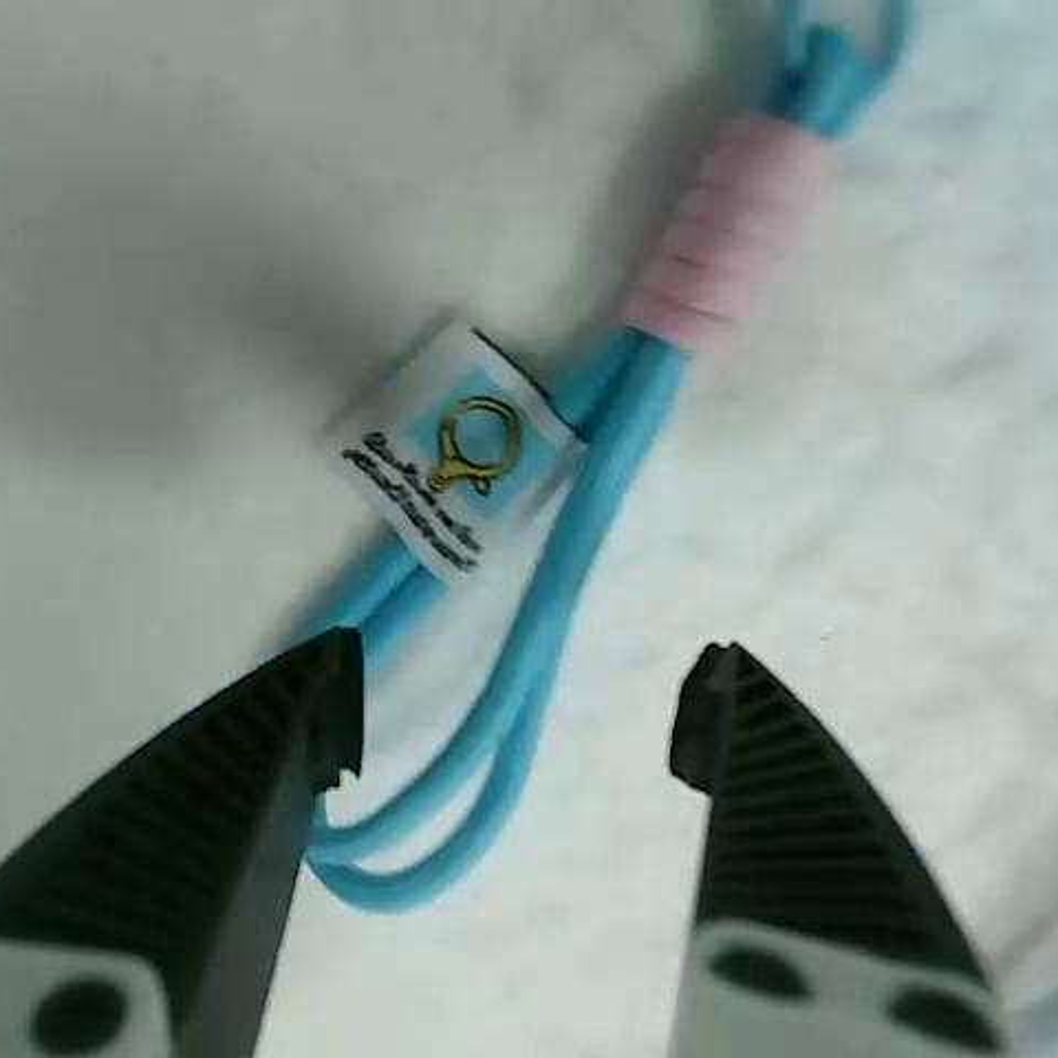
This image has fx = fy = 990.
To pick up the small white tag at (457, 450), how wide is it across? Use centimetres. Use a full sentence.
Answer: The true width of the small white tag at (457, 450) is 2.9 cm.
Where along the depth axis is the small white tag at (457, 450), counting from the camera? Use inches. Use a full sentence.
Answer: Looking through the camera, the small white tag at (457, 450) is about 5.8 in away.
